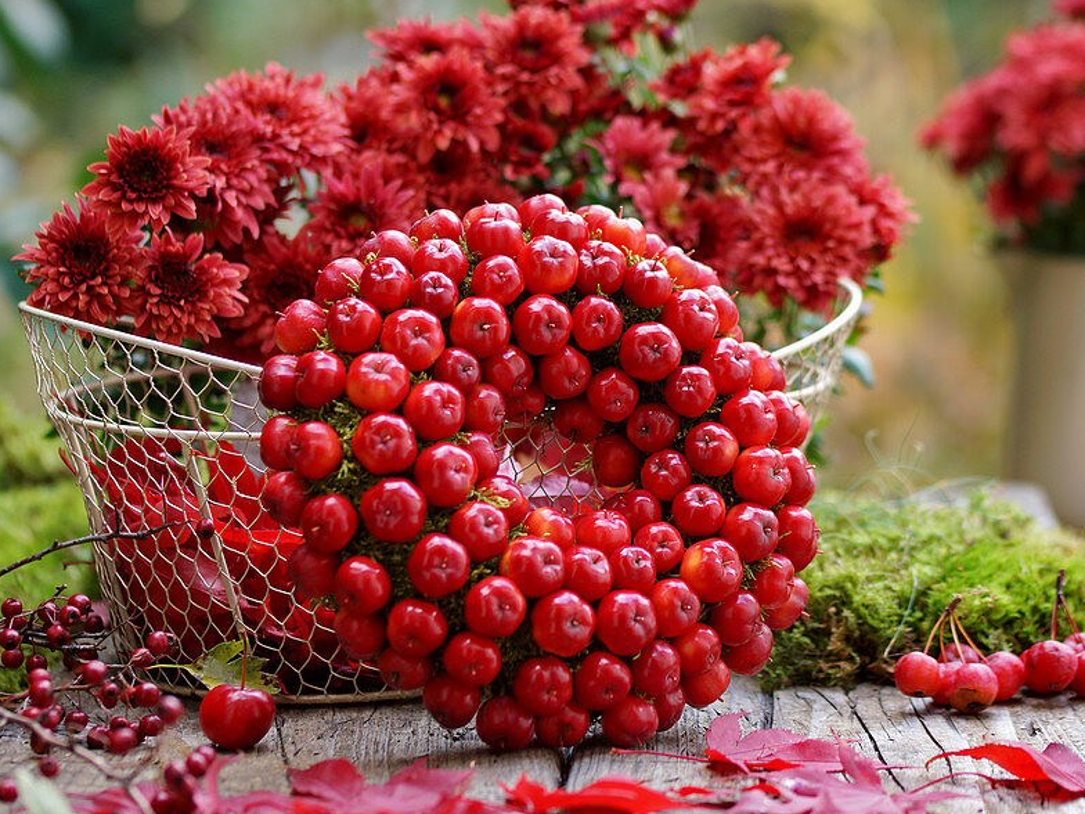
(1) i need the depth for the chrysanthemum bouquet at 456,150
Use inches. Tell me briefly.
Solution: Looks like 29.4 inches.
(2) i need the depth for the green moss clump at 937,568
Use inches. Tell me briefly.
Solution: Looks like 29.1 inches.
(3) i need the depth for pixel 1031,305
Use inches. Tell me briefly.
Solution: Looks like 41.0 inches.
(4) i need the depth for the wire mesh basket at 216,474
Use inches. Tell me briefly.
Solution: Looks like 25.5 inches.
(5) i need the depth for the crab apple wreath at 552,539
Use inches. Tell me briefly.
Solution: Looks like 23.9 inches.
